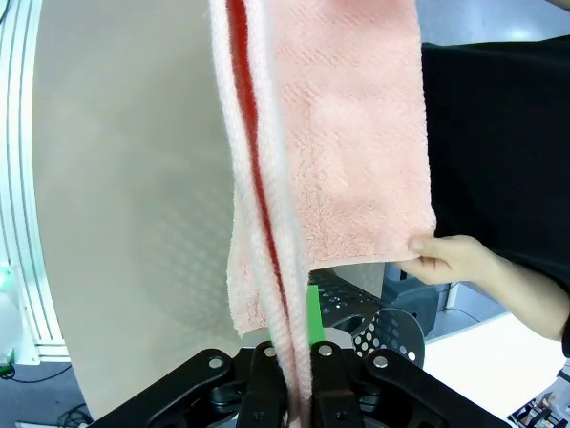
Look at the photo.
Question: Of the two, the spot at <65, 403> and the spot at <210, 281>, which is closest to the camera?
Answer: The spot at <210, 281>.

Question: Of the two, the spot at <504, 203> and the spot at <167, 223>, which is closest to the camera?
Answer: The spot at <504, 203>.

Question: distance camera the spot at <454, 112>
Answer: 46.3 centimeters.

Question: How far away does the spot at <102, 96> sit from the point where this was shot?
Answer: 43.0 centimeters.

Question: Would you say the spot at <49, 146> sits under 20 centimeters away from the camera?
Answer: No.

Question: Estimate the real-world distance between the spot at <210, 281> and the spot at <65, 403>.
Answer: 163.4 centimeters.

